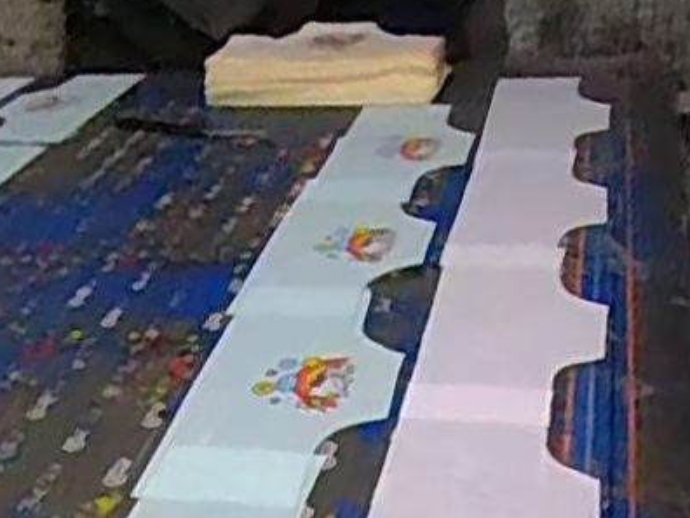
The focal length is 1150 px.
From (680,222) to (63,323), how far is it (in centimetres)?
62.2

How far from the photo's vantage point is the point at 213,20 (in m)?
2.818

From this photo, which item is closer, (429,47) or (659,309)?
(659,309)

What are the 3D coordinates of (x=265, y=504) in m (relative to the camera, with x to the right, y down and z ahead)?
(-0.056, 0.172, 0.810)

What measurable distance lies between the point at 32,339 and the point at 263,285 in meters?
0.219

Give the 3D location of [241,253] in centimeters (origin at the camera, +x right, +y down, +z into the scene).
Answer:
(-10.6, -0.5, 117.4)

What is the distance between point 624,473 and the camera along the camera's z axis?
2.704 feet

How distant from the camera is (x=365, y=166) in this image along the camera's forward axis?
4.271ft

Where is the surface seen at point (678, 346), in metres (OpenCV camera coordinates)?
(0.289, 0.075, 1.010)

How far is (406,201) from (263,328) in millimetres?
286

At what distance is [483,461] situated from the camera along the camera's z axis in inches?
32.63

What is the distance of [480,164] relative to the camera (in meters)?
1.409

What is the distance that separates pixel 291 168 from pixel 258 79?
278 mm

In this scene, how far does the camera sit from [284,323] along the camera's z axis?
1.033 meters

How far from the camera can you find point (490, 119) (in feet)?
4.792

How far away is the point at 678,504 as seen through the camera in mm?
808

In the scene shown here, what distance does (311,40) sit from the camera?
5.254 feet

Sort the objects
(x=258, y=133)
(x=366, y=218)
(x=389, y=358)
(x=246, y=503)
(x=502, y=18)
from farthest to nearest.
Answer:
(x=502, y=18)
(x=258, y=133)
(x=366, y=218)
(x=389, y=358)
(x=246, y=503)

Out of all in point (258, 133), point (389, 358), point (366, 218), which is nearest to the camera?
point (389, 358)

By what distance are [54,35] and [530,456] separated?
1960 mm

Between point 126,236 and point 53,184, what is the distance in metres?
0.208

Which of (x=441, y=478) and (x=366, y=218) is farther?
(x=366, y=218)

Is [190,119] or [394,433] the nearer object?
[394,433]
